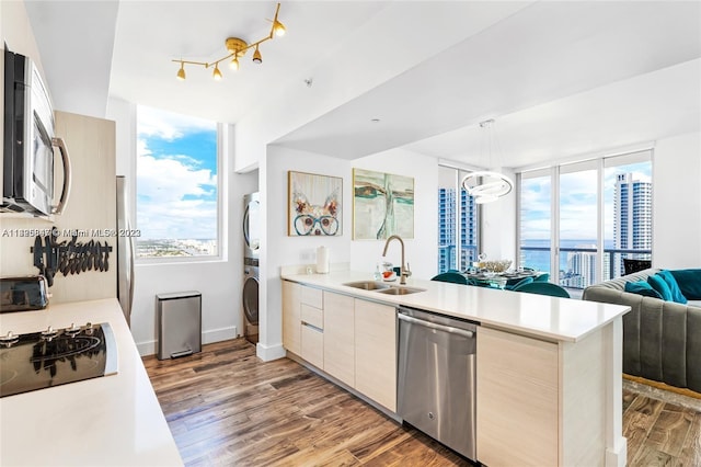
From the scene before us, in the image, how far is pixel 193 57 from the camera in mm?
2566

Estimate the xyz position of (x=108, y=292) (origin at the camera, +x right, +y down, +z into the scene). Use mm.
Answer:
(-1523, 370, 2105)

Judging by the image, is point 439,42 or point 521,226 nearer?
point 439,42

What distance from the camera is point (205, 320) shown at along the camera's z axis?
3916 millimetres

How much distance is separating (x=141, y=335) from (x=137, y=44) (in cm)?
278

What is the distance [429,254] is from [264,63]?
3906 mm

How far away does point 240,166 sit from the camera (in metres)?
3.97

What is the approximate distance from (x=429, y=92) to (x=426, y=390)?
6.17ft

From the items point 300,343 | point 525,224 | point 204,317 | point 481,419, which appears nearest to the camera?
point 481,419

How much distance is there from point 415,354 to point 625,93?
11.4ft

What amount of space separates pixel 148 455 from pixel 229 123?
406 cm

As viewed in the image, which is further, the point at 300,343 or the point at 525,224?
the point at 525,224

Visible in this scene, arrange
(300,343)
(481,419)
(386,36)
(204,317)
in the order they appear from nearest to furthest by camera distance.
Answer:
1. (481,419)
2. (386,36)
3. (300,343)
4. (204,317)

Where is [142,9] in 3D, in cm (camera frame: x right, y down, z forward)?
(-126, -136, 203)

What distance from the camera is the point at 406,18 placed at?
1892 millimetres

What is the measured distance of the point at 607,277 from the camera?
18.6ft

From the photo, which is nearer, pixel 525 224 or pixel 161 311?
pixel 161 311

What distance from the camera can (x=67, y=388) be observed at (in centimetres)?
86

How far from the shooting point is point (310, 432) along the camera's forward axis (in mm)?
2166

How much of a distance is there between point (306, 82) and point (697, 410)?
149 inches

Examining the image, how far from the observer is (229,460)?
6.23 ft

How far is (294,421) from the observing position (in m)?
2.30

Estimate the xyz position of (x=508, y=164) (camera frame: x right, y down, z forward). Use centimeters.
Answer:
(308, -133, 650)
